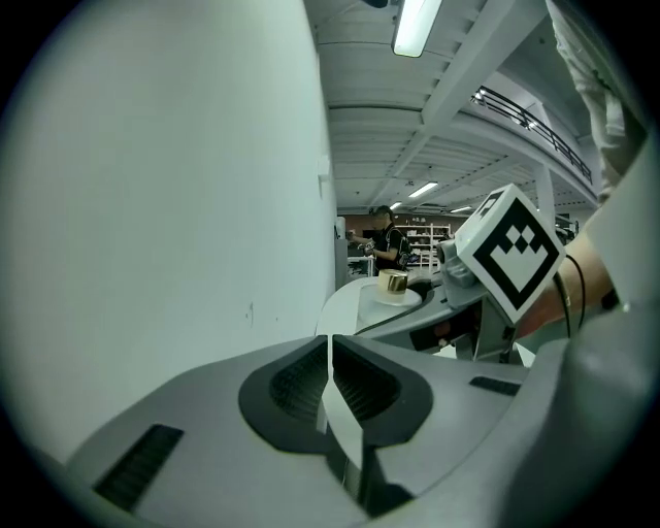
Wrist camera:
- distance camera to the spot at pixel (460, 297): 104 mm.
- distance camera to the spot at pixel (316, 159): 558 mm.
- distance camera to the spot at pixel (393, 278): 149 mm.
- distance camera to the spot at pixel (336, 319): 576 mm.
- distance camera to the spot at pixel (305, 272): 402 mm.
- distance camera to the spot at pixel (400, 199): 4553 mm.
